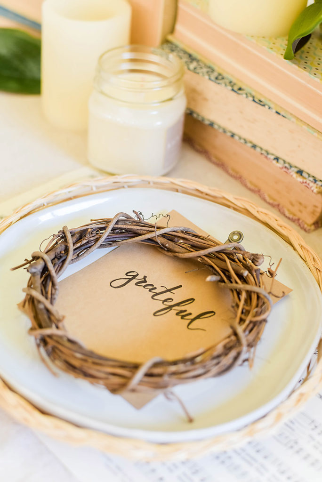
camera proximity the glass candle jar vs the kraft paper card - the kraft paper card
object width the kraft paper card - 11.3 centimeters
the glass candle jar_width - 7.6 centimeters
